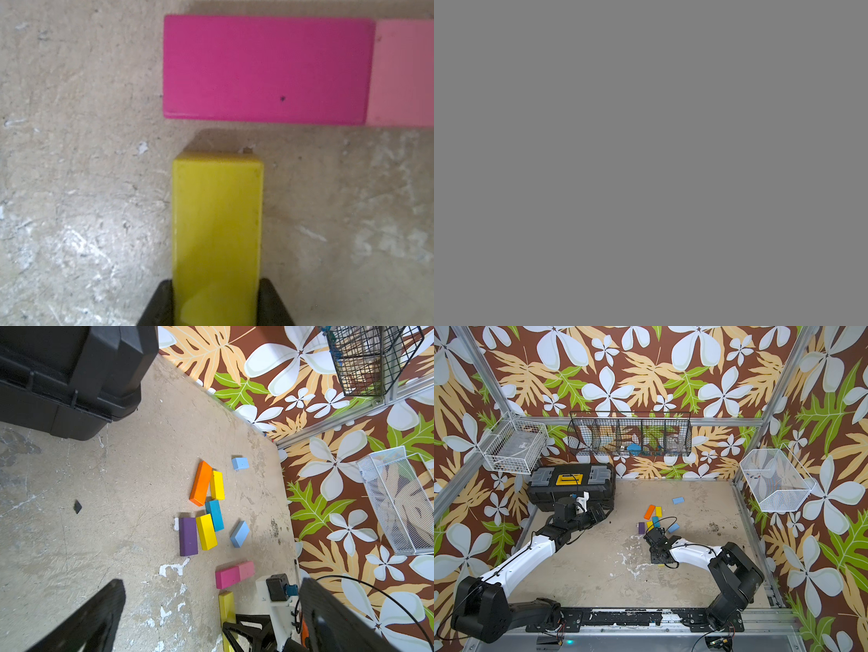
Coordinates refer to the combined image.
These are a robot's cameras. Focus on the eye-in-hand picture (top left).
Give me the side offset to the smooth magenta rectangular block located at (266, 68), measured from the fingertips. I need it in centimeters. right: 1.5
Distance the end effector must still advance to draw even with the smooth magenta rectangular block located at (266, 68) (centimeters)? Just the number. 1.5
